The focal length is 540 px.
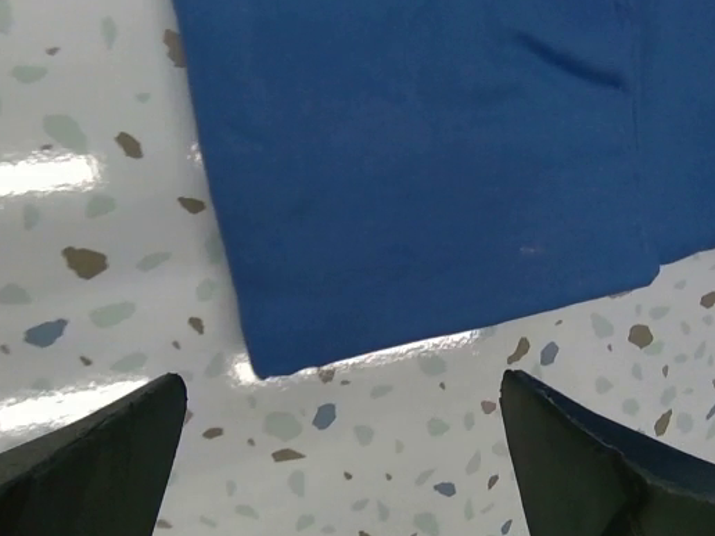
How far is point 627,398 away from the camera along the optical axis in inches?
14.00

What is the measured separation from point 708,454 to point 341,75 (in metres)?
0.373

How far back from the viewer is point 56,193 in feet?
0.818

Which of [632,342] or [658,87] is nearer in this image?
[658,87]

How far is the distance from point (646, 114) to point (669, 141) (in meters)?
0.025

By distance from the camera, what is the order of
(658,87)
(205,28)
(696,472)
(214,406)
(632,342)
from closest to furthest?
(696,472) → (205,28) → (214,406) → (658,87) → (632,342)

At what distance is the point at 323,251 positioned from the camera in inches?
10.54

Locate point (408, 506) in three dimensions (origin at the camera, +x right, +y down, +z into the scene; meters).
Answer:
(0.031, 0.145, 0.321)

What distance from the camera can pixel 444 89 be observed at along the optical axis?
0.285m

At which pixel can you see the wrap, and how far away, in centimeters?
(420, 136), 28.5 centimeters

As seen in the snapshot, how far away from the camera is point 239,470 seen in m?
0.290

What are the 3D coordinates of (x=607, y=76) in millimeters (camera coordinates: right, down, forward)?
(143, -109, 307)

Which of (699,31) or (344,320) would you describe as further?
(699,31)

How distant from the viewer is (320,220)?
268 millimetres

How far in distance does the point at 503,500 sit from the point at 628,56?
0.282 metres

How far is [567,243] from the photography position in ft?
1.037

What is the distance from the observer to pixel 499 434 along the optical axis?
33.2cm

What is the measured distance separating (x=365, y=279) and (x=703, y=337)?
0.853 ft
